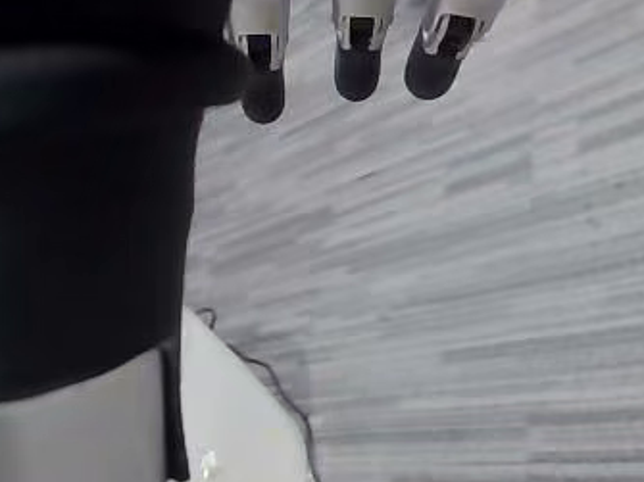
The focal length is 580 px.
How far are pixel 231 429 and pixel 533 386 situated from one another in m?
0.428

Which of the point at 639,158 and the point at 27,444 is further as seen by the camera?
the point at 639,158

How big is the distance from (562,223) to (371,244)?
0.397m

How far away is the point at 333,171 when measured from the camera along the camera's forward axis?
1.529m

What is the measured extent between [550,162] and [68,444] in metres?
1.078

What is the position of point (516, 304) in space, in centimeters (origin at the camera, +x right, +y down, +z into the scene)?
(29.3, 9.5, 91.9)

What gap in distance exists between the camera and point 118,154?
1.97 inches

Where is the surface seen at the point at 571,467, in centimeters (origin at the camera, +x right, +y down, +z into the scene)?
(29.7, 27.0, 73.8)

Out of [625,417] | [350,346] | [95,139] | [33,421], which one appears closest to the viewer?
[95,139]

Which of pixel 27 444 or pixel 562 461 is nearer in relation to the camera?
pixel 27 444

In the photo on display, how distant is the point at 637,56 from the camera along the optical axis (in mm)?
1069

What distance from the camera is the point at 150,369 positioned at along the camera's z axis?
0.062 metres

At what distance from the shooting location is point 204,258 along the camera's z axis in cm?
170.3

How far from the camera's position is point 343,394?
1.037 metres

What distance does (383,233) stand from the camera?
1232 millimetres

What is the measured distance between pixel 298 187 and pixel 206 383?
2.731 ft

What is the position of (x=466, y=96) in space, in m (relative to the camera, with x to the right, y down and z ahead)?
(0.325, -0.331, 1.336)

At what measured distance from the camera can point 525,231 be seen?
993 millimetres

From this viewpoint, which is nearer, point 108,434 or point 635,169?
point 108,434

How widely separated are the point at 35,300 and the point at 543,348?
868mm

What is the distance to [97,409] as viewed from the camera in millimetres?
69

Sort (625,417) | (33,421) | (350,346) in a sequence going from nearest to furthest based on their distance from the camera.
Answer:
(33,421) → (625,417) → (350,346)

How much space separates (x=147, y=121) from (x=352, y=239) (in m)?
1.242
